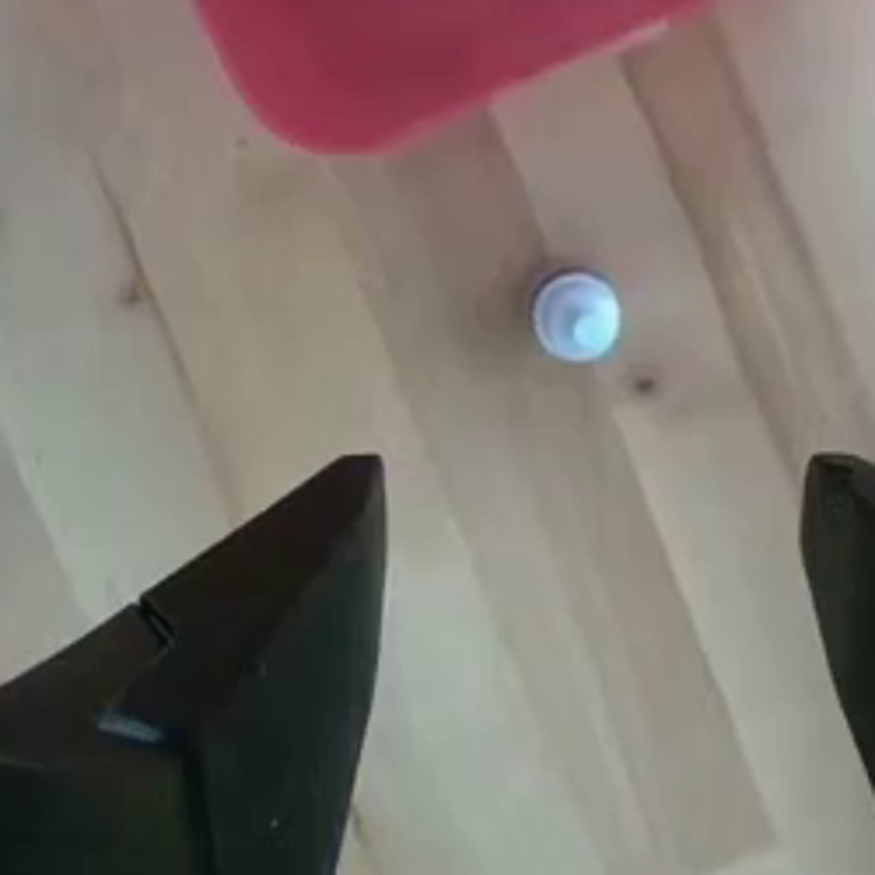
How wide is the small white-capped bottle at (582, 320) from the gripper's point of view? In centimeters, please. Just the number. 1.9
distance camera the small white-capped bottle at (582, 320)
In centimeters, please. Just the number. 22.8
